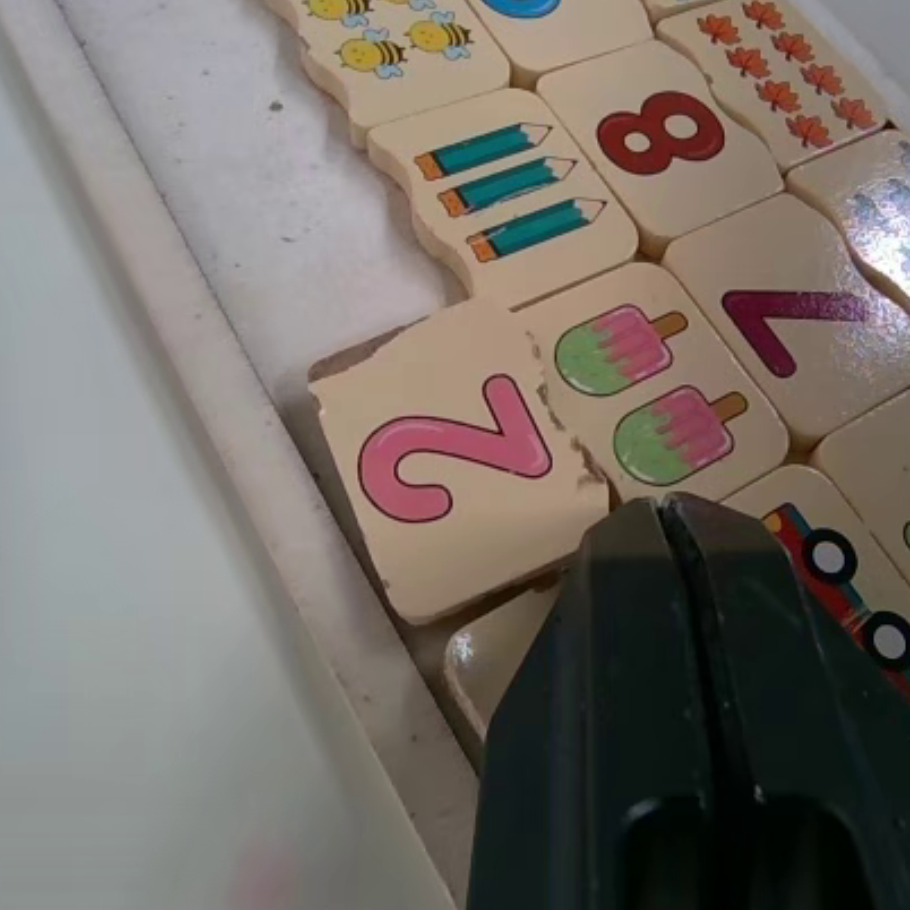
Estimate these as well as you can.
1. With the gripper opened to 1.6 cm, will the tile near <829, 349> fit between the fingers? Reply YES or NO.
NO
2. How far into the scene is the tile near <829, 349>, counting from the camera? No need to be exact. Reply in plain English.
By my estimate, the tile near <829, 349> is 13 cm from the camera.
